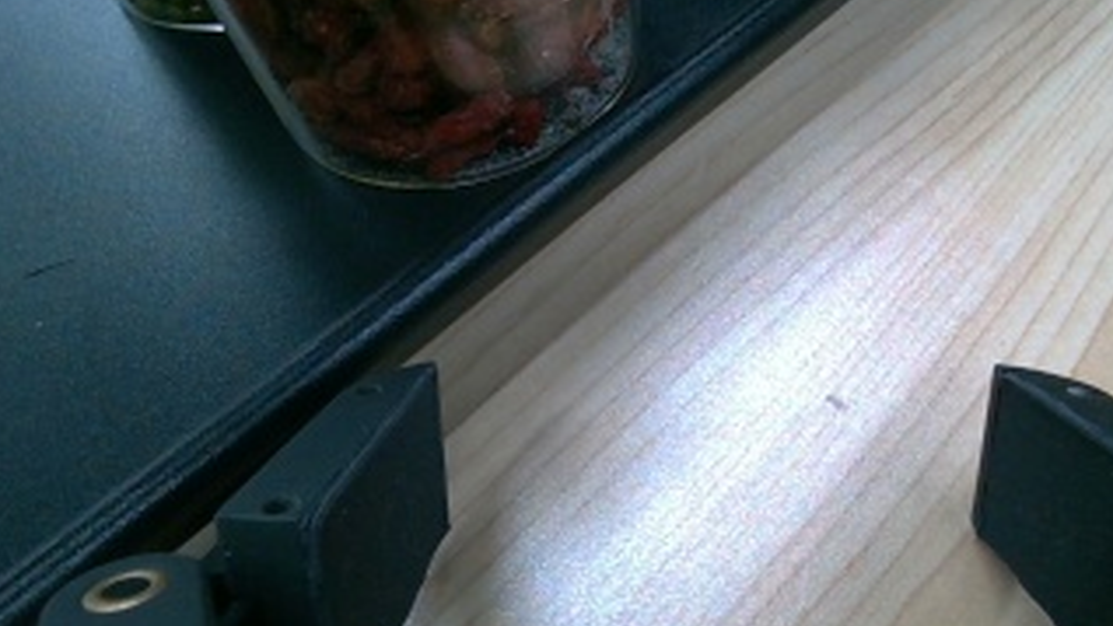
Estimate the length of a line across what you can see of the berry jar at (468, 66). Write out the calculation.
Physical size ≈ 5.8 cm
Edge pixels: (250, 66), (628, 66)
Apparent size = 628 - 250 = 378 px
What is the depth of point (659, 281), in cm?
12.8
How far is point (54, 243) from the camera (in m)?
0.126
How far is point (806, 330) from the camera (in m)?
0.121
